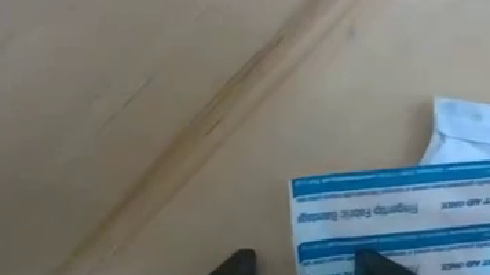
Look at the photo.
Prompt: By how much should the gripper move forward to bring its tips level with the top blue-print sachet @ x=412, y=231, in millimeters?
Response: 10 millimeters

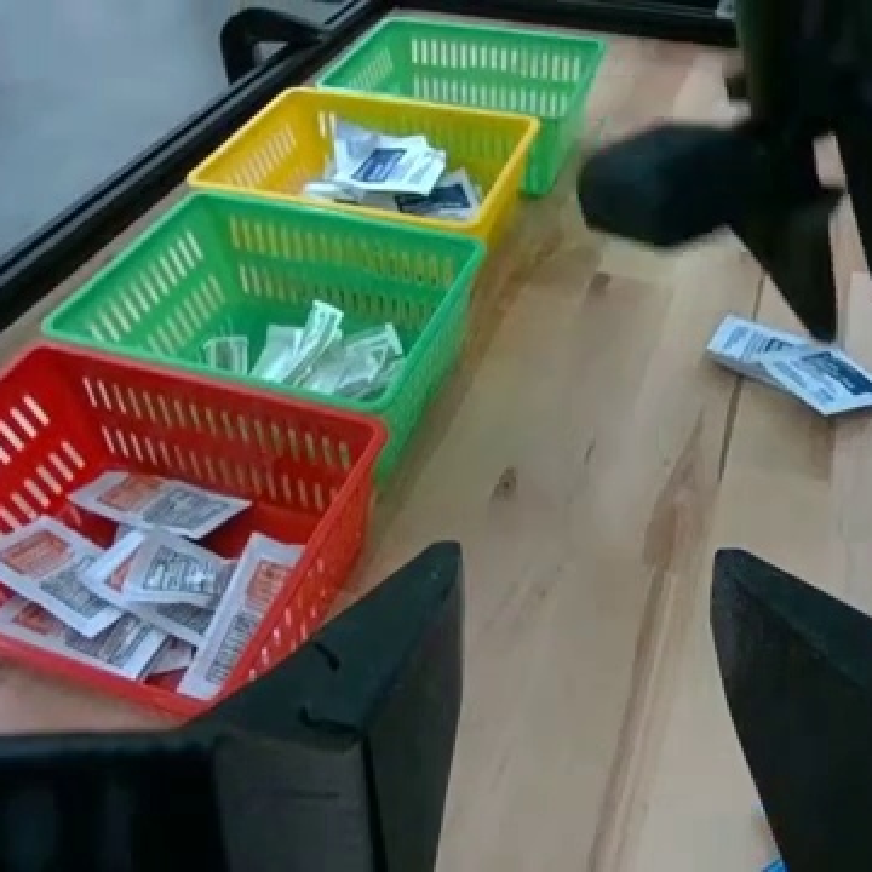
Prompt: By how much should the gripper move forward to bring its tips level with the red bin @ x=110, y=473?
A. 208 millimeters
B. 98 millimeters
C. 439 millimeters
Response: A

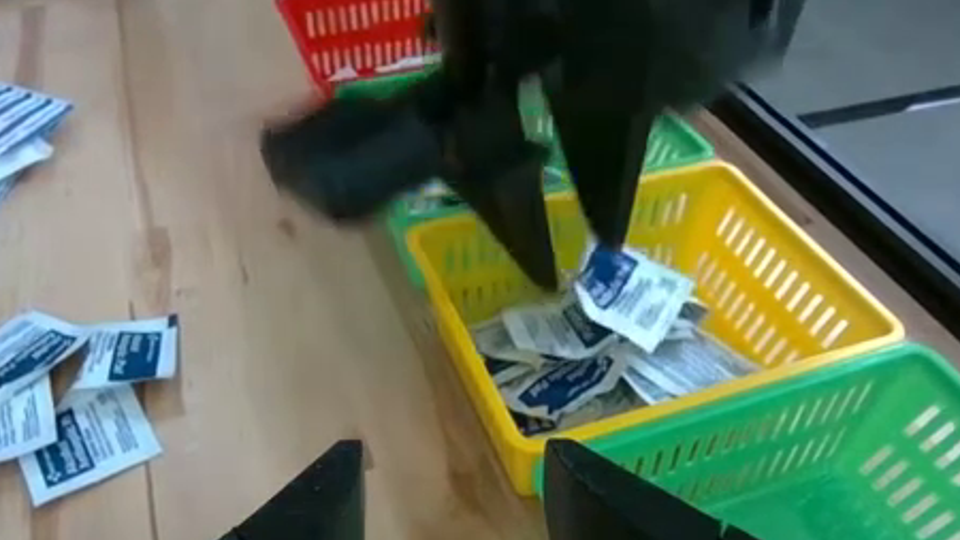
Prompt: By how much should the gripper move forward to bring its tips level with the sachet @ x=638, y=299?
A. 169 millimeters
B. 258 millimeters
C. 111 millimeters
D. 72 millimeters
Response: A

